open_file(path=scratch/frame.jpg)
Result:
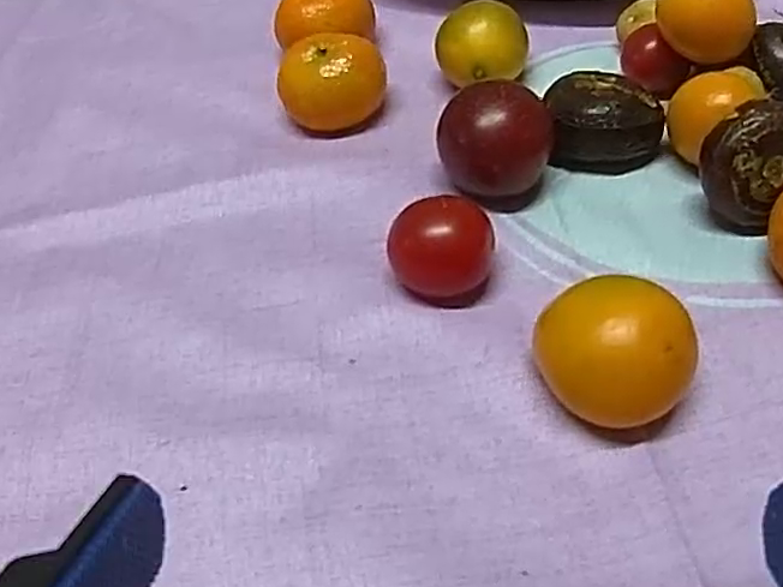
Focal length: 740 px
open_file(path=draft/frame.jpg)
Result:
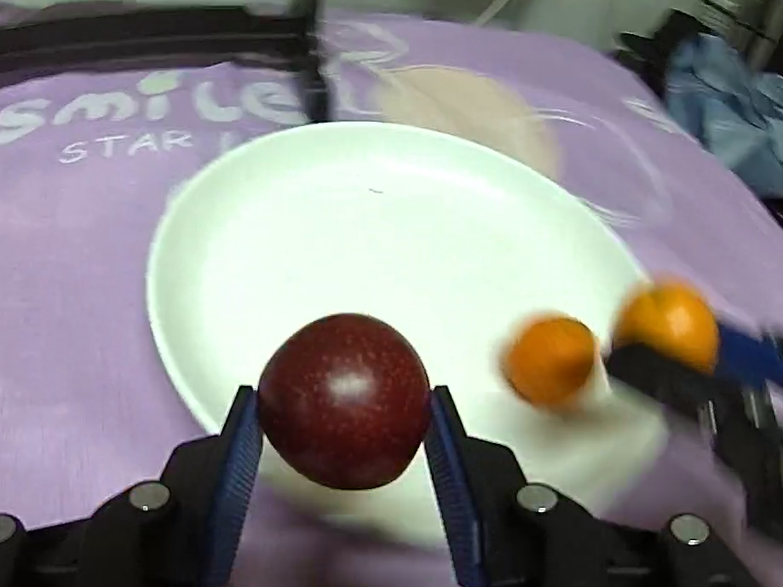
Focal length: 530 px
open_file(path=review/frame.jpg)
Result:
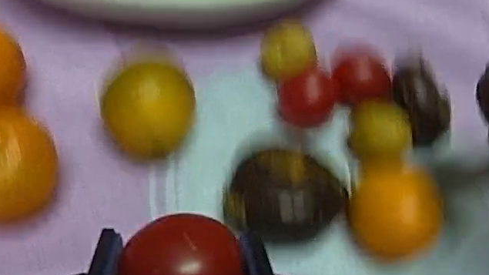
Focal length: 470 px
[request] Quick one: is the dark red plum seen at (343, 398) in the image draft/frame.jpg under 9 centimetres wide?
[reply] Yes.
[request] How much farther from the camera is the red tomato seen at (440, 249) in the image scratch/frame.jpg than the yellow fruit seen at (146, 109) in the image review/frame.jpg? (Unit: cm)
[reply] 3.1 centimetres.
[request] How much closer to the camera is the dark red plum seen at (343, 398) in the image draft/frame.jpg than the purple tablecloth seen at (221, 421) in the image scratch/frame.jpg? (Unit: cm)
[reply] 8.8 centimetres.
